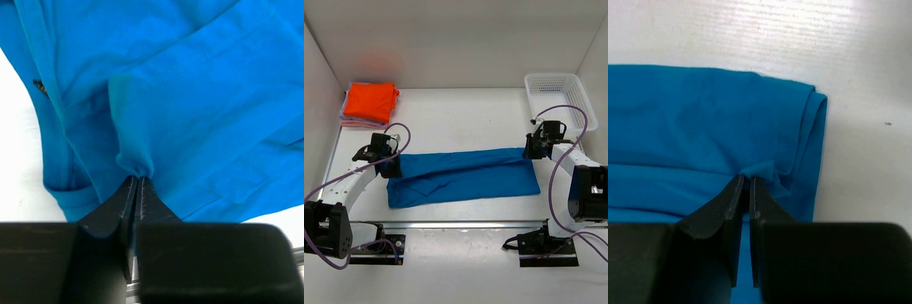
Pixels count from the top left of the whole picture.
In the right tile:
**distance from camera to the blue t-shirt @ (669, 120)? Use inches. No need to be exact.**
7 inches

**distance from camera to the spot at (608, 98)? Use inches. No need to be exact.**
7 inches

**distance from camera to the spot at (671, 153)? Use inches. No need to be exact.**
7 inches

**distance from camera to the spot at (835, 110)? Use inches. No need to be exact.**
7 inches

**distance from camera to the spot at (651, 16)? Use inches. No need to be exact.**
7 inches

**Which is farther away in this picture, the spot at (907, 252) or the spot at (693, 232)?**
the spot at (693, 232)

